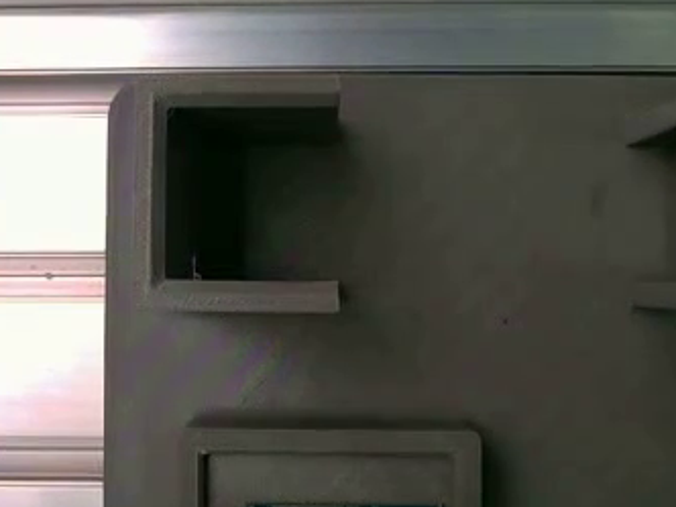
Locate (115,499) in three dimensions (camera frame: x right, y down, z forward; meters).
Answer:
(-0.046, 0.051, 0.164)

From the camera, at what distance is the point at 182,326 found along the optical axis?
165 mm

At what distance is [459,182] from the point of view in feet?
0.551

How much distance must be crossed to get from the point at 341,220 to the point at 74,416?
7.2 centimetres

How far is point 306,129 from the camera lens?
15.3cm

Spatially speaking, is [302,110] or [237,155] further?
[237,155]

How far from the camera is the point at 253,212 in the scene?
0.547 ft

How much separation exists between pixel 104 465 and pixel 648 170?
0.420 ft

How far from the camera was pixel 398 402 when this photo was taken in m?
0.167

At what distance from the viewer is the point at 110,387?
0.165 meters

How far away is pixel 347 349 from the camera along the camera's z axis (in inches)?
6.55

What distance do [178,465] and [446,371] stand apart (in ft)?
0.187

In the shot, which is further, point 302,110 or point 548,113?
point 548,113

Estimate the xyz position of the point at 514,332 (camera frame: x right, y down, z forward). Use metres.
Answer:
(0.036, 0.016, 0.168)

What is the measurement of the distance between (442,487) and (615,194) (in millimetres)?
69

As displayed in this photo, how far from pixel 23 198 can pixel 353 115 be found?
0.074m

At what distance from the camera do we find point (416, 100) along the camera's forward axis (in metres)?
0.168

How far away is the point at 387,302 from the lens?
0.548 ft

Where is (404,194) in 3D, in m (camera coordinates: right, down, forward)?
(0.014, -0.012, 0.168)

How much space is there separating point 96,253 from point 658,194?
0.119m
